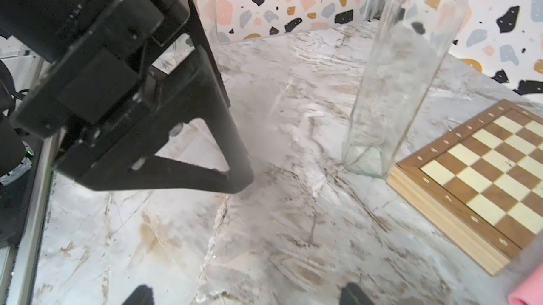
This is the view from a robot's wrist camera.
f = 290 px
Relative to my gripper, is the wooden chessboard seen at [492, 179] on the left or the right?
(A) left
(B) right
B
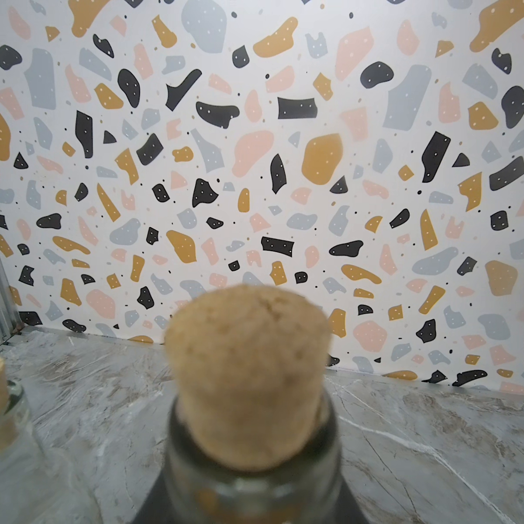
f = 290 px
Relative to my gripper, is the corked bottle seen at [23, 484] on the left or the right?
(A) left
(B) right
A
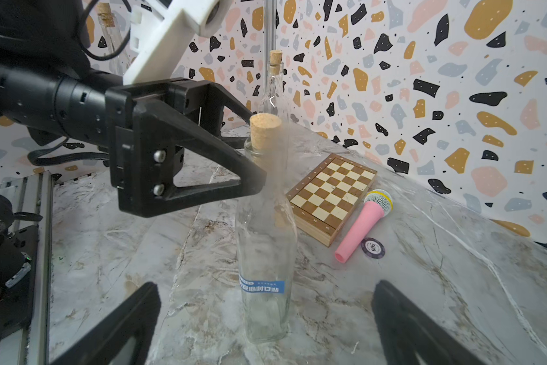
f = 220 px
Relative to my gripper, is the poker chip on the left or the right?
(A) right
(B) left
A
